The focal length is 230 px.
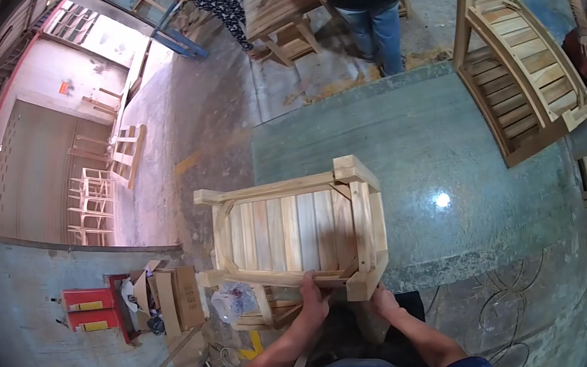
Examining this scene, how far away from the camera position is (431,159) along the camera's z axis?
0.756 meters

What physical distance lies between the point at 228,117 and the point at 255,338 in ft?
5.923

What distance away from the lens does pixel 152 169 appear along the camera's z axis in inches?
95.49

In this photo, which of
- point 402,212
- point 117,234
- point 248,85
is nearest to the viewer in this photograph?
point 402,212

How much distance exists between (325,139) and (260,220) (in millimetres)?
472

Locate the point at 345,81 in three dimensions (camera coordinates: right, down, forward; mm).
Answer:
(348, -681, 1412)

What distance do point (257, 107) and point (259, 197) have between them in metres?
1.199

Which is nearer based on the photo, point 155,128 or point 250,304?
point 250,304

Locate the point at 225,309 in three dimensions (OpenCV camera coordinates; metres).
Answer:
(-0.359, 0.668, 1.053)

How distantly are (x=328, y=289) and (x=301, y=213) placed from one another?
21.9cm

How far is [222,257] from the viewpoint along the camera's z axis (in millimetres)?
694

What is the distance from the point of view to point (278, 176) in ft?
3.478

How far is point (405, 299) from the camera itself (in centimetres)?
99.3

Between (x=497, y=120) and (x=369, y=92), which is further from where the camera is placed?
(x=369, y=92)

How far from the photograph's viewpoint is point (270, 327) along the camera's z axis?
39.11 inches

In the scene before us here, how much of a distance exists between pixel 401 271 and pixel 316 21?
1894mm

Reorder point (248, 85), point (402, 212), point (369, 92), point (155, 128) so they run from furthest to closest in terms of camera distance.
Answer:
point (155, 128), point (248, 85), point (369, 92), point (402, 212)

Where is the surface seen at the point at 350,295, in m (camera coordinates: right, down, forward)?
(0.115, 0.228, 0.416)

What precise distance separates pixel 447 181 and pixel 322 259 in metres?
0.556

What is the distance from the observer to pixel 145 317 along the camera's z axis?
1.300 meters

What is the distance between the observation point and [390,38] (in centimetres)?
88.3

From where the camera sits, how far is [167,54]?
309.3cm
